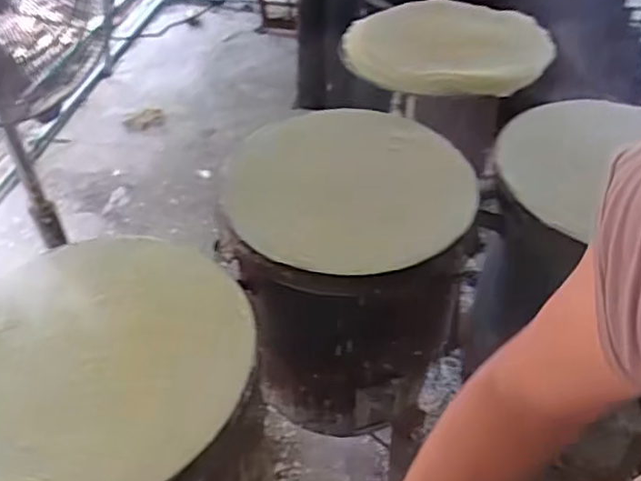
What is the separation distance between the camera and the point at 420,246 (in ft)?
2.768

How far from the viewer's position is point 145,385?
0.707m

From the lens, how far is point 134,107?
8.559ft

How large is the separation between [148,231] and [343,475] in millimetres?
1159

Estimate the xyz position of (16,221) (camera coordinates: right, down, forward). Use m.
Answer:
(-1.070, -0.067, 2.193)

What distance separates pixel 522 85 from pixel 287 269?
0.648m

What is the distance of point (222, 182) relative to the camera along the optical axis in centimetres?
91.9

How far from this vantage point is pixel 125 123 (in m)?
2.538

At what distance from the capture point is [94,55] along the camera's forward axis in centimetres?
255.3

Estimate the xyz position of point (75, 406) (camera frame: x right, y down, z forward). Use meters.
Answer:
(-0.267, 0.181, 0.676)

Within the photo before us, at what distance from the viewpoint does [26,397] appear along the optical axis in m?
0.682

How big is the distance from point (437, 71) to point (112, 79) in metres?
1.891

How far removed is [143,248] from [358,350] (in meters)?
0.376

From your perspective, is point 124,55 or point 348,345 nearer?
point 348,345

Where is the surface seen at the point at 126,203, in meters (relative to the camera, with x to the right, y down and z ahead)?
(-0.695, -0.134, 2.221)

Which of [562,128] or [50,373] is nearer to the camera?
[50,373]

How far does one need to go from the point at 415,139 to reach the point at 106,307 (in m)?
0.561

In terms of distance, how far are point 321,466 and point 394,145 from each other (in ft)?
2.872

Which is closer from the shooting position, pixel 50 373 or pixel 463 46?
pixel 50 373

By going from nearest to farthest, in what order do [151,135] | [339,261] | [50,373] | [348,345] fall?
1. [50,373]
2. [339,261]
3. [348,345]
4. [151,135]

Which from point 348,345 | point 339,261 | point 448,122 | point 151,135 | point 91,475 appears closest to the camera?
point 91,475

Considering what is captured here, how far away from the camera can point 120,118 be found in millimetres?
2543

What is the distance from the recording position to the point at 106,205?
7.165 ft
